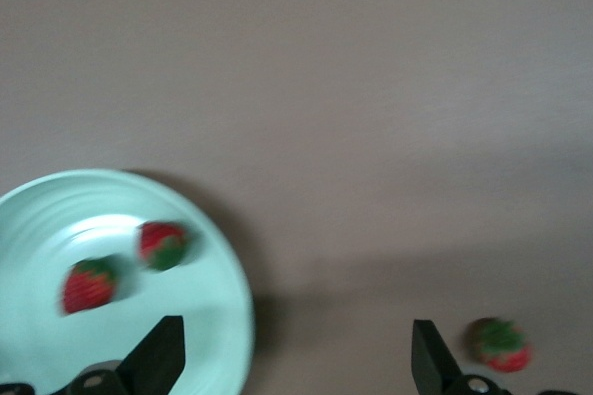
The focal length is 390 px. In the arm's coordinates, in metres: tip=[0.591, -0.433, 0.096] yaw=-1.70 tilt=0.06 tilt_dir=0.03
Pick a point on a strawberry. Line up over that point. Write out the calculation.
Strawberry: pixel (92, 280)
Where the gripper would land: (309, 282)
Offset right in the image ≈ -0.132 m
Offset up in the image ≈ 0.009 m
Image right, in the arm's axes = (cos(yaw), sin(yaw)) = (cos(-1.70), sin(-1.70)) = (-0.129, -0.992)
Image up, in the arm's axes = (-sin(yaw), cos(yaw)) = (0.992, -0.129)
Move = offset right × image right + offset up × image up = -0.132 × (-0.129, -0.992) + 0.009 × (0.992, -0.129) = (0.026, 0.130) m
New position = tip + move = (0.591, -0.433) + (0.026, 0.130) = (0.617, -0.303) m
Length of the move = √(0.026² + 0.130²) = 0.133 m
Lined up before moving (within 0.02 m)? 0.133 ≥ 0.02, so no
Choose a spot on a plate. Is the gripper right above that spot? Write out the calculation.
Plate: pixel (67, 217)
Where the gripper would land: (309, 282)
Offset right in the image ≈ -0.161 m
Offset up in the image ≈ 0.047 m
Image right, in the arm's axes = (cos(yaw), sin(yaw)) = (cos(-1.70), sin(-1.70)) = (-0.129, -0.992)
Image up, in the arm's axes = (-sin(yaw), cos(yaw)) = (0.992, -0.129)
Move = offset right × image right + offset up × image up = -0.161 × (-0.129, -0.992) + 0.047 × (0.992, -0.129) = (0.067, 0.154) m
New position = tip + move = (0.591, -0.433) + (0.067, 0.154) = (0.658, -0.279) m
Length of the move = √(0.067² + 0.154²) = 0.168 m
Lined up (within 0.02 m)? 0.168 ≥ 0.02, so no
